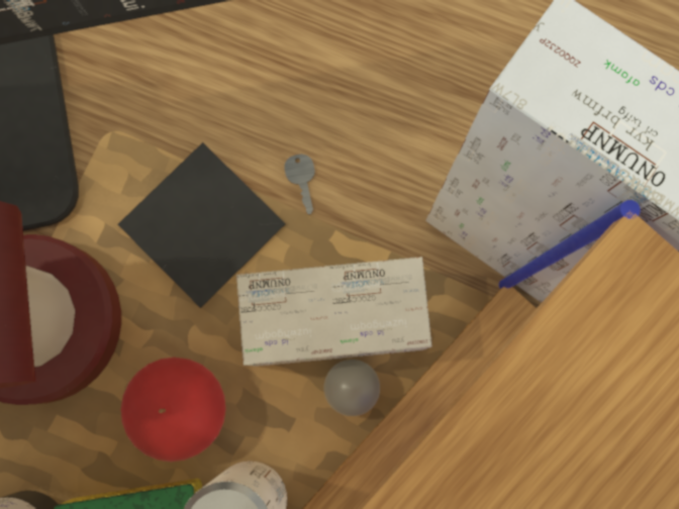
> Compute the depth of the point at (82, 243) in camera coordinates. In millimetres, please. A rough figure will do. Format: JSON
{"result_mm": 667}
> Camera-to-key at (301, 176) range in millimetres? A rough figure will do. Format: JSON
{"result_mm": 669}
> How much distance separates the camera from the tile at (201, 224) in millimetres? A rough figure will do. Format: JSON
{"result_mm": 664}
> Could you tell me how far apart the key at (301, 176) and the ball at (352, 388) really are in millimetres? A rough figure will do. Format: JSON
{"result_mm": 166}
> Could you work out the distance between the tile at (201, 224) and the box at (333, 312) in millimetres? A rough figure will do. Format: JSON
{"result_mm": 141}
